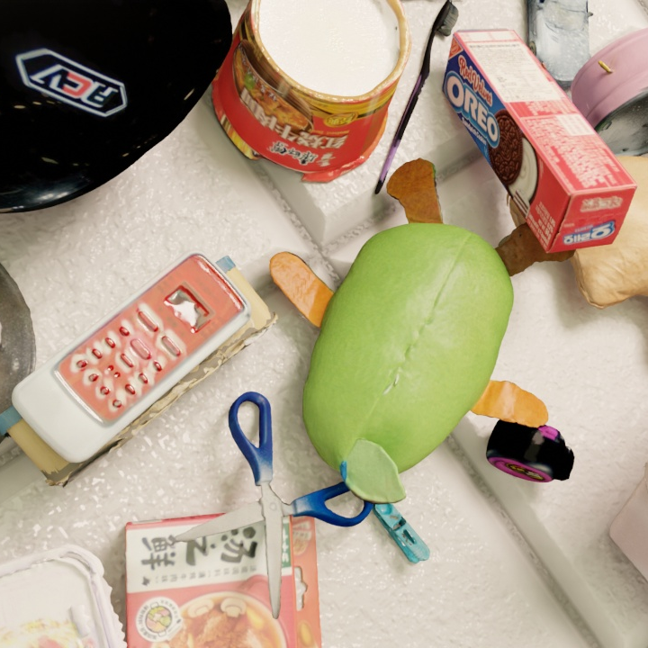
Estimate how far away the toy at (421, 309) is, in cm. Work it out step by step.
Opposite edges: (404, 163), (404, 497)
True size ≈ 23.6 cm
Apparent size = 497 - 163 = 334 px
Focal length ≈ 830 px
Distance = focal length * true size / apparent size = 830 * 23.6 / 334 = 58.6 cm
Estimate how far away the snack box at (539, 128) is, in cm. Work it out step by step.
Opposite edges: (467, 30), (607, 245)
True size ≈ 19.0 cm
Apparent size = sqrt((607 - 467)^2 + (245 - 30)^2) = 257 px
Distance = focal length * true size / apparent size = 830 * 19.0 / 257 = 61.4 cm
